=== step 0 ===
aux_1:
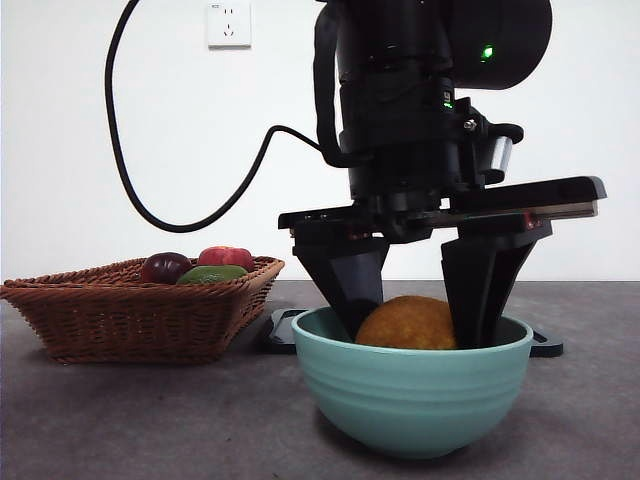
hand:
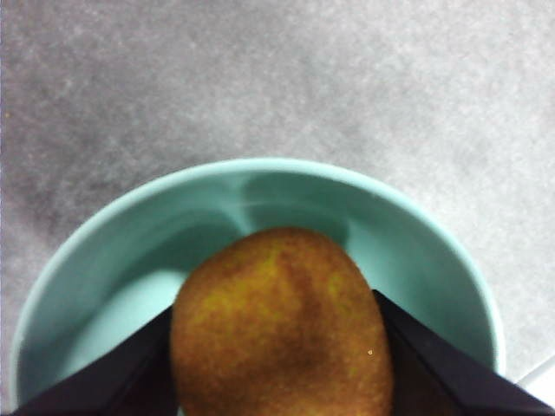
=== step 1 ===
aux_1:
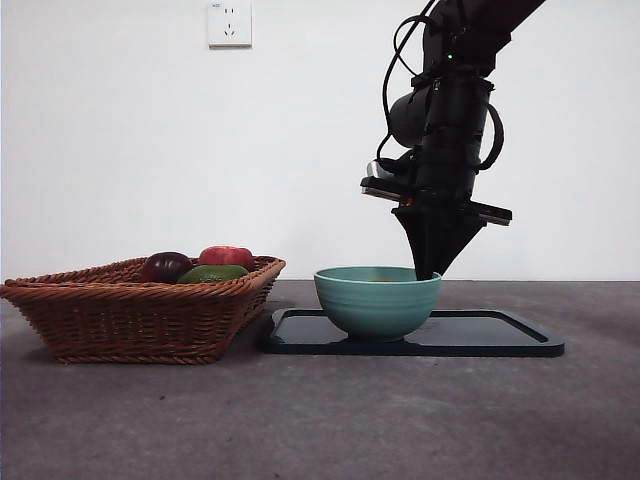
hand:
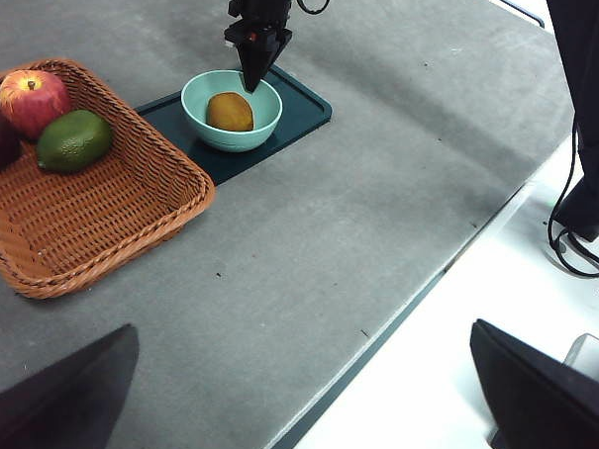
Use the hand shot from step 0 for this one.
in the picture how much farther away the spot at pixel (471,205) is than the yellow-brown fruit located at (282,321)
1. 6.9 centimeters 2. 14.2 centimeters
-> 1. 6.9 centimeters
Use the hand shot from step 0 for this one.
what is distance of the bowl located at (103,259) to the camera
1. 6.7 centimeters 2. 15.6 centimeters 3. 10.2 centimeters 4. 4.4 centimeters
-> 3. 10.2 centimeters
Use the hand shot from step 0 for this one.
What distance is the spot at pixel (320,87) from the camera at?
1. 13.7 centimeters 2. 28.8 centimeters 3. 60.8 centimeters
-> 1. 13.7 centimeters
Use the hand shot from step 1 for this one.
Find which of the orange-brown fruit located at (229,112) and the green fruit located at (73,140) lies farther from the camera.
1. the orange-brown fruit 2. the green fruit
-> 1. the orange-brown fruit
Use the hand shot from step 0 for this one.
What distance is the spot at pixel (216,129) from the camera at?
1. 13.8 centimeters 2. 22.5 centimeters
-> 1. 13.8 centimeters
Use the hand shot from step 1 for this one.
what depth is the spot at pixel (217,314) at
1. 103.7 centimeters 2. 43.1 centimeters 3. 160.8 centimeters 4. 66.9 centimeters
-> 2. 43.1 centimeters
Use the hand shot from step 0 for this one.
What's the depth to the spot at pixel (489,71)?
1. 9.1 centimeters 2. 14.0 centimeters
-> 2. 14.0 centimeters
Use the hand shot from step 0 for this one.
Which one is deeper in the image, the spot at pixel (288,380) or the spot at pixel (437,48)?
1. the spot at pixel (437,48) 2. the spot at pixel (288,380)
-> 1. the spot at pixel (437,48)
